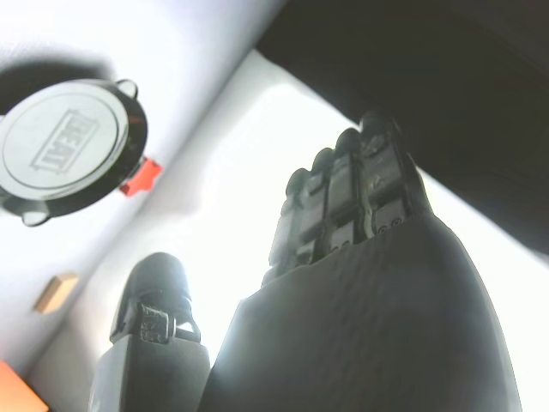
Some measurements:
Question: From the camera, how far is point (276, 188), in millimetres?
Answer: I'd say 467 millimetres.

Question: depth of point (408, 36)
I need it in millimetres.
Answer: 465 millimetres or so.

Question: How far does point (45, 57) lie from the point of view of this shot, in millimetres?
Answer: The camera is 216 millimetres from point (45, 57).

Question: I want to know how far point (72, 161) is from the camera. I need it in millimetres.
Answer: I'd estimate 291 millimetres.

Question: What's the camera's distance to point (143, 187), in millimetres?
Answer: Roughly 401 millimetres.

Question: what is distance of point (280, 173) to the camera
I need it in millimetres.
Answer: 467 millimetres or so.

